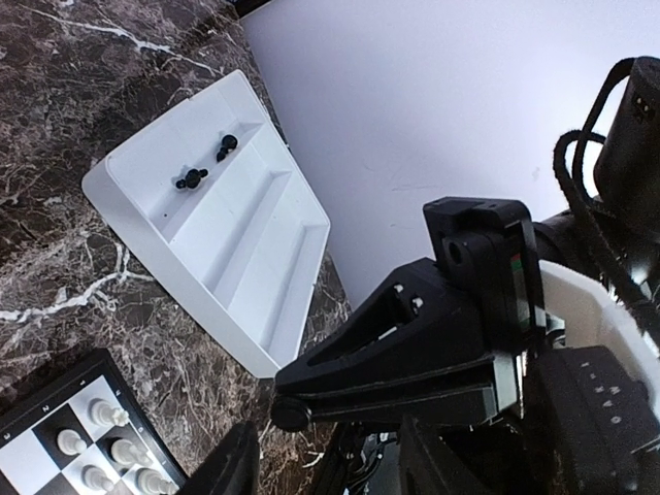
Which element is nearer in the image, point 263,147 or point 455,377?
point 455,377

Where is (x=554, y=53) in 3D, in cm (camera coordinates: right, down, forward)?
(40.6, -34.1, 45.9)

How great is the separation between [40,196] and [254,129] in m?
0.303

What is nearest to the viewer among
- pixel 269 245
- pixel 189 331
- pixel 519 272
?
pixel 519 272

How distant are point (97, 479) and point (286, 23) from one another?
718 millimetres

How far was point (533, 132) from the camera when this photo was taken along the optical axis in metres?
0.519

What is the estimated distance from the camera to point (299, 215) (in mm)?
534

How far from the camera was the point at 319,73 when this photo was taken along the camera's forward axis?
60.0cm

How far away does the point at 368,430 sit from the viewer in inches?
20.53

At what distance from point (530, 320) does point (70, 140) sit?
31.4cm

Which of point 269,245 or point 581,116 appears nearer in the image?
point 269,245

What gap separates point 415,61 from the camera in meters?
0.545

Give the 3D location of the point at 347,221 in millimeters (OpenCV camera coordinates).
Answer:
(49, -53, 673)

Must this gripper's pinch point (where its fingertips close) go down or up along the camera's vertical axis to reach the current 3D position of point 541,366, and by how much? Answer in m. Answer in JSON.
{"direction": "up", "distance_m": 0.026}

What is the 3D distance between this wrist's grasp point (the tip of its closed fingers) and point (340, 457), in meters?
0.444

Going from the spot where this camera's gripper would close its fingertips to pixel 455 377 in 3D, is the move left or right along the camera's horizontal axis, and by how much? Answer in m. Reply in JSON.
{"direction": "right", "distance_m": 0.045}

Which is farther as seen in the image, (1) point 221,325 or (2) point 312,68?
(2) point 312,68

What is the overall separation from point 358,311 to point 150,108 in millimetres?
299

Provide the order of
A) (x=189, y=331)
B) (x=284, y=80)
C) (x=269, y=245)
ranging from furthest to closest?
(x=284, y=80), (x=269, y=245), (x=189, y=331)

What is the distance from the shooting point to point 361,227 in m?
0.669

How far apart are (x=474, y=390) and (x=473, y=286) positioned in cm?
3.7

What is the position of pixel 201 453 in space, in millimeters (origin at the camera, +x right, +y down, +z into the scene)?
(-104, 178, 261)

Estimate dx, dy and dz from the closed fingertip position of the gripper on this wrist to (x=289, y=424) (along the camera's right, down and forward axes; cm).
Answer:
(-1.4, 1.2, 3.0)

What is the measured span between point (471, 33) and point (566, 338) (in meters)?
0.596

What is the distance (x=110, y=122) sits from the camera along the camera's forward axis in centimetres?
26.2

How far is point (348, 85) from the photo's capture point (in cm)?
59.2

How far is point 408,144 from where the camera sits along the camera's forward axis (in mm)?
596
